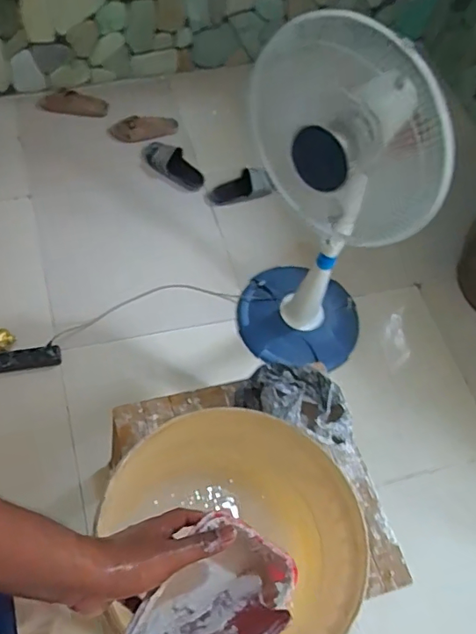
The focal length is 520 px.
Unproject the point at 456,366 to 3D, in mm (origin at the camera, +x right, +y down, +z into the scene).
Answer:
(676, 158, 1662)

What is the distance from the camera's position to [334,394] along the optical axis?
3.096ft

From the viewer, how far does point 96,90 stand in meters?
2.162

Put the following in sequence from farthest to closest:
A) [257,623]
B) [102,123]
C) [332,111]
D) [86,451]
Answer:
[102,123] → [86,451] → [332,111] → [257,623]

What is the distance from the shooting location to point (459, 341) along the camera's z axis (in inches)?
69.89

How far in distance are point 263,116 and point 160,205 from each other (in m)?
0.870

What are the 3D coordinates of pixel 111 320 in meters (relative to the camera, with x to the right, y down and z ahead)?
(-0.403, 0.014, 1.652)

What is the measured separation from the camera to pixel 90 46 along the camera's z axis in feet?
6.870

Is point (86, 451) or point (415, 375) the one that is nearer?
point (86, 451)

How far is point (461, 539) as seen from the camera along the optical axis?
140.4 centimetres

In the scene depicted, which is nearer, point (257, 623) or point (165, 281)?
point (257, 623)

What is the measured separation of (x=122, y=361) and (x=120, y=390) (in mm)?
98

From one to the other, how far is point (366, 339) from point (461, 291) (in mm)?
378

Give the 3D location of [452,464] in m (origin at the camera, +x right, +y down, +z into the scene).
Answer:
(0.617, 0.427, 1.519)

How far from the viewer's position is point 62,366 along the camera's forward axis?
1493 mm

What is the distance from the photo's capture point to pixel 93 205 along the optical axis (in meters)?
1.901

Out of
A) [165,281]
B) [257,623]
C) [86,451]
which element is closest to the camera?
[257,623]

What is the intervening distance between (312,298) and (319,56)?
696mm

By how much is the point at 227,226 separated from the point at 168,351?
1.834 ft

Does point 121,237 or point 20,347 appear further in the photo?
point 121,237

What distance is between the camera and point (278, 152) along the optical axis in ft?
3.885

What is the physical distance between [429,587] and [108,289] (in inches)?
52.73

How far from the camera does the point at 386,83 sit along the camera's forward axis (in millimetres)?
1061
